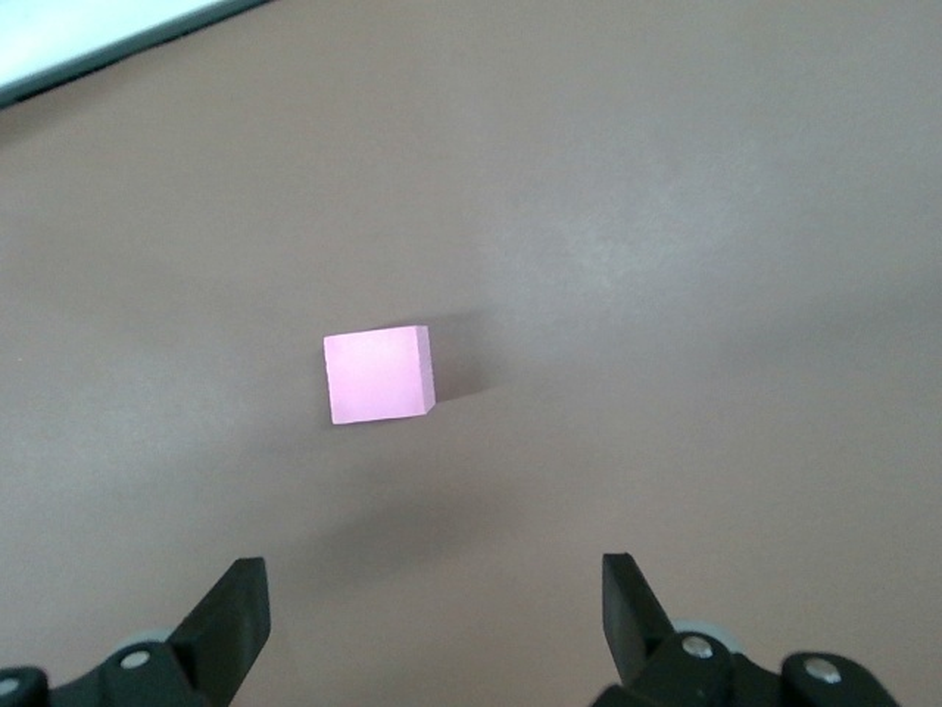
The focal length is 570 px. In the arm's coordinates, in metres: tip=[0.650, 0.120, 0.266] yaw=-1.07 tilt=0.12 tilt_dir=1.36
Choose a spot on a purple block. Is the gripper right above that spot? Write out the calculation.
Purple block: at (377, 368)
Going straight down, the gripper lands at: (488, 421)
Gap right in the image ~ -0.068 m
Gap up in the image ~ 0.044 m
Image right, in the arm's axes = (cos(yaw), sin(yaw)) = (cos(-1.07), sin(-1.07)) = (0.480, -0.877)
Image up, in the arm's axes = (-sin(yaw), cos(yaw)) = (0.877, 0.480)
Move = gap right * image right + gap up * image up = -0.068 * (0.480, -0.877) + 0.044 * (0.877, 0.480) = (0.006, 0.081) m
Goal = tip + move = (0.650, 0.120) + (0.006, 0.081) = (0.656, 0.201) m
Length of the move = sqrt(0.006**2 + 0.081**2) = 0.081 m
Lined up (within 0.02 m)? 0.081 >= 0.02, so no
